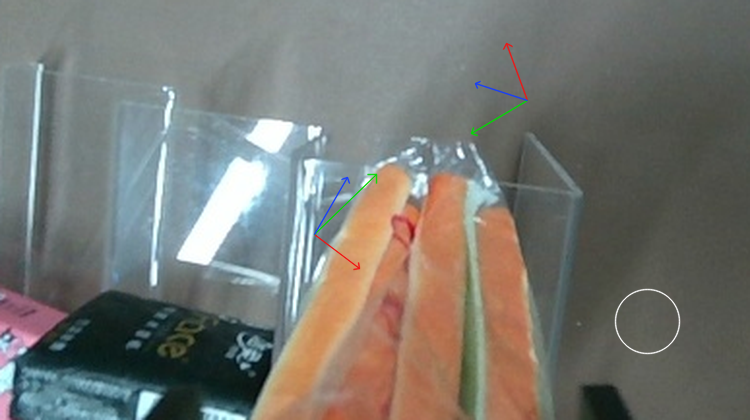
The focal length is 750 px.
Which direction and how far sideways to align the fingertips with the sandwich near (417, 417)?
0.5 cm to the right.
